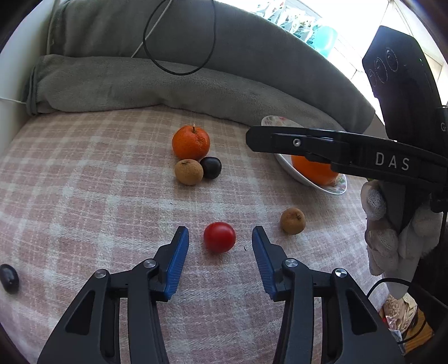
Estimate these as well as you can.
Q1. distance from camera to the red cherry tomato near (x=219, y=237), in centimetres? Number only.
A1. 12.5

Q2. Measure the width of the red cherry tomato near (x=219, y=237) from the image. In centimetres, please. Number only.
A2. 2.5

